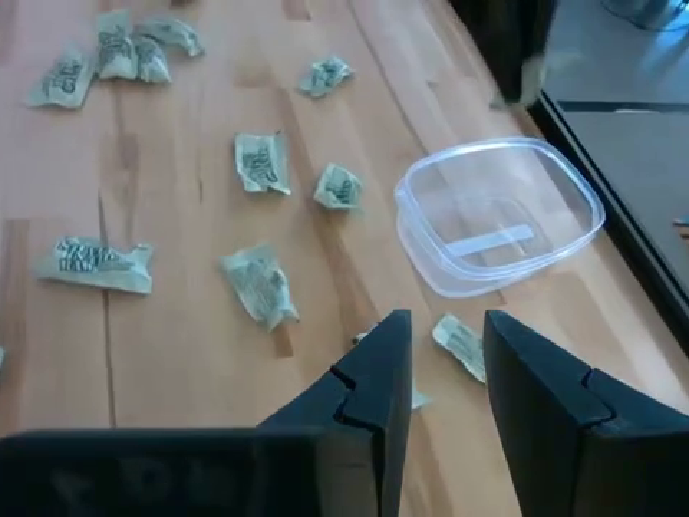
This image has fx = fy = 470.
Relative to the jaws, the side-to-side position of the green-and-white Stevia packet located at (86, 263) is 7.0 in left.
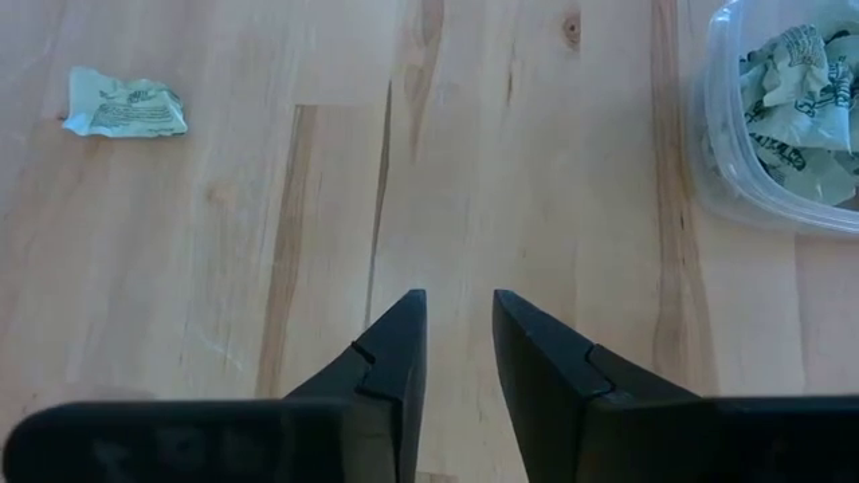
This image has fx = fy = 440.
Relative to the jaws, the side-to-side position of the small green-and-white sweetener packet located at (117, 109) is 6.3 in left.
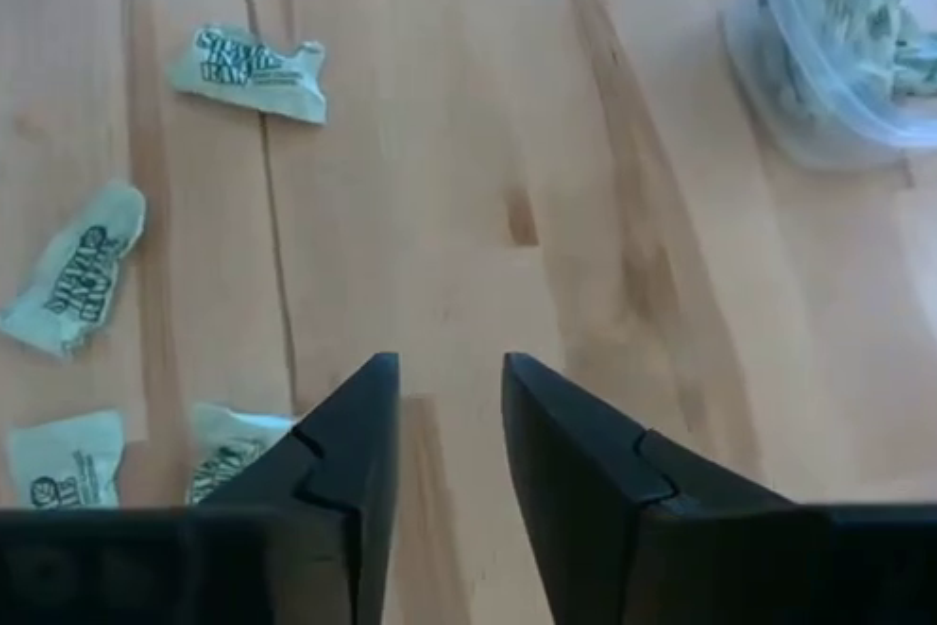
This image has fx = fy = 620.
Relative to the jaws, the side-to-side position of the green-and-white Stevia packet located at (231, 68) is 2.7 in left.
